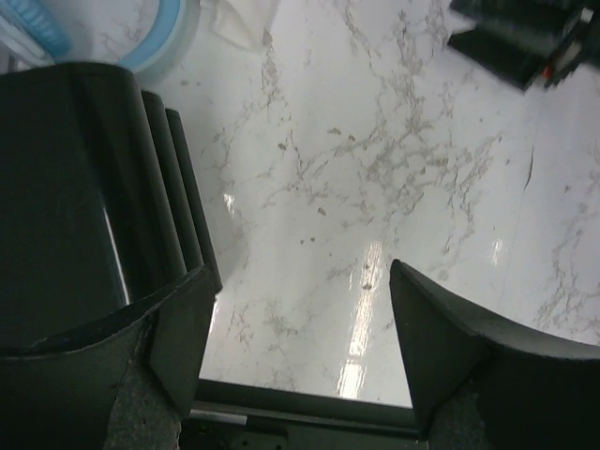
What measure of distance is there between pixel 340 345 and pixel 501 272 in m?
0.214

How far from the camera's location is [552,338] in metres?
0.079

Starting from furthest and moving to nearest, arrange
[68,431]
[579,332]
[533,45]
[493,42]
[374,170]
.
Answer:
[579,332] > [374,170] > [493,42] > [533,45] > [68,431]

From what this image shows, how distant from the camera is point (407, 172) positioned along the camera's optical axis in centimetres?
42.6

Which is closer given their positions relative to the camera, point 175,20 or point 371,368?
point 175,20

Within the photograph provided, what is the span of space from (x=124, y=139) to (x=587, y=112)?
506 millimetres

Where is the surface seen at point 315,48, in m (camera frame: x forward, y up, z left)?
(0.408, 0.199, -0.011)

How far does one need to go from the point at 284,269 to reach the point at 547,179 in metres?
0.334

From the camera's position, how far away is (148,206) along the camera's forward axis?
24.7 cm

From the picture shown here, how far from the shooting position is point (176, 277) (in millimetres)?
259

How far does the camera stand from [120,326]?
83mm

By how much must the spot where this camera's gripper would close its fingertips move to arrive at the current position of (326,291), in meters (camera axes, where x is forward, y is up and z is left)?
(0.280, -0.057, -0.026)

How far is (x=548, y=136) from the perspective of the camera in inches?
17.19

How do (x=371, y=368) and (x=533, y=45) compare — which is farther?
(x=371, y=368)

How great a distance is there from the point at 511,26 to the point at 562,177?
0.885ft

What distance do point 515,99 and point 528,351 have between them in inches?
17.85

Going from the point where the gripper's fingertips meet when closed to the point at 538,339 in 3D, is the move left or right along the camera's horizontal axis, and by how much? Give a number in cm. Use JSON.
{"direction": "right", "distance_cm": 5.0}

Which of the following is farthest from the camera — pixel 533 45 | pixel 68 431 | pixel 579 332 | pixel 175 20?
pixel 579 332

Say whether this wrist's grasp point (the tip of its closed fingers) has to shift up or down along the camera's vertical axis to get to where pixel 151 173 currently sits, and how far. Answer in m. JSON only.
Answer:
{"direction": "up", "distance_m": 0.055}

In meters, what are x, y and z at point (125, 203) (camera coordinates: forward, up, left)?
(0.232, 0.014, 0.115)

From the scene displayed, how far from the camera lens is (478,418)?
0.244 ft

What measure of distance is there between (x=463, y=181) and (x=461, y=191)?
0.012m

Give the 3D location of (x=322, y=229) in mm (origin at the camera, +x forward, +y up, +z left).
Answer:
(424, -3, -20)

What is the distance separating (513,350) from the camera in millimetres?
66

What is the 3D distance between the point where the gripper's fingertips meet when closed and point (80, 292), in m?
0.160

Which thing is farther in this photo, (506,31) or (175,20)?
(175,20)

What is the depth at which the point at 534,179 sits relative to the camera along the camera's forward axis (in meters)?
0.439
